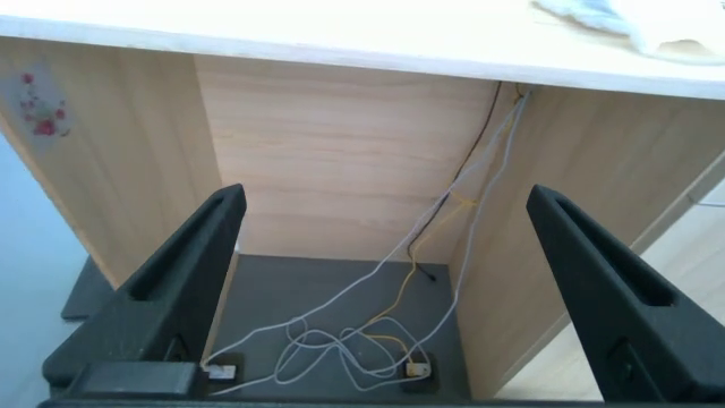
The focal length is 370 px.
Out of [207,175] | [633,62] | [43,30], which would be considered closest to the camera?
[43,30]

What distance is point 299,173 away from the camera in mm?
1104

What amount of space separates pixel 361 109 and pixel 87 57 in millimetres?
567

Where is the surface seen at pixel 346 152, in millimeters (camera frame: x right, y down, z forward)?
(-46, -156, 1050)

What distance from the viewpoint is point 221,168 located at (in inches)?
42.92

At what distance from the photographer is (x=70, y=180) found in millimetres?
508

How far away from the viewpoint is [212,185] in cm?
103.9

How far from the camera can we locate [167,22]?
320mm

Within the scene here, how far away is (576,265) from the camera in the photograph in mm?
106

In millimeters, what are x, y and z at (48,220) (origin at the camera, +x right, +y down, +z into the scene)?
(-1113, 36, 1370)

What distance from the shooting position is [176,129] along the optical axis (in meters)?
0.81

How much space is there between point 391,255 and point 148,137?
0.87 metres

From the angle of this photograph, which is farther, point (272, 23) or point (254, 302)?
point (254, 302)

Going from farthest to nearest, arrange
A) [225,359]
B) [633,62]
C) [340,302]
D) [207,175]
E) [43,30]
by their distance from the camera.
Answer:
[340,302] > [225,359] > [207,175] > [633,62] > [43,30]

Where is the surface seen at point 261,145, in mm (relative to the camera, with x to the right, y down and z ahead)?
(-273, -173, 1034)

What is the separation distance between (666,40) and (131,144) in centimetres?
72.5

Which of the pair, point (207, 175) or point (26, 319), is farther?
point (26, 319)

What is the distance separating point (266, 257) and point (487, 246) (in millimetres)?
742

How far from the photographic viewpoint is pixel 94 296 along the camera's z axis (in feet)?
3.92

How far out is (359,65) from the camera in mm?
317

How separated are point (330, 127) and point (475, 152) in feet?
1.28

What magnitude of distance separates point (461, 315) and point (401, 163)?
0.53 m

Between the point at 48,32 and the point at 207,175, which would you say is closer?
the point at 48,32
